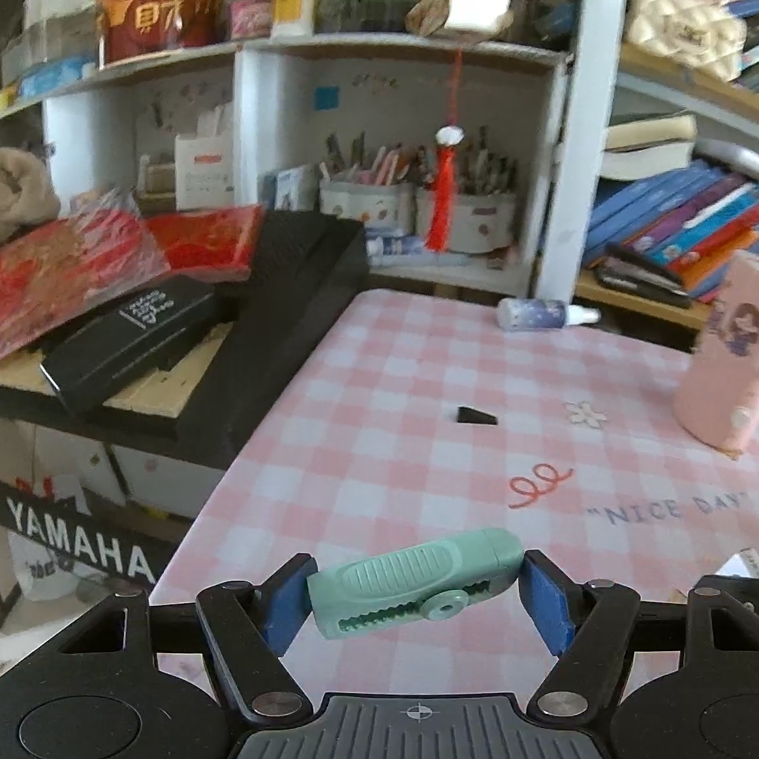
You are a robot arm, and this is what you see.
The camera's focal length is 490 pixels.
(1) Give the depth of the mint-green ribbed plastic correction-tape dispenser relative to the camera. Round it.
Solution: Around 12cm
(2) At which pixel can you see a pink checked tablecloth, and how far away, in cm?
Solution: 420,386, 40cm
